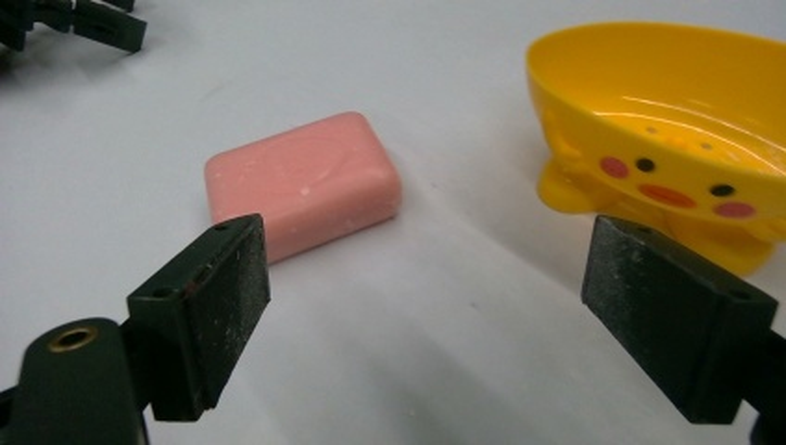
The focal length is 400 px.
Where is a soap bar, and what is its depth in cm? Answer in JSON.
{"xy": [306, 182], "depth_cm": 16.3}
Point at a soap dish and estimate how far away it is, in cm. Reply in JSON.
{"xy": [670, 121], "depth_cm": 16.6}
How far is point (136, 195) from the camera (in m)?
0.21
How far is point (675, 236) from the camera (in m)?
0.16
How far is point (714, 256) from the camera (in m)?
0.15
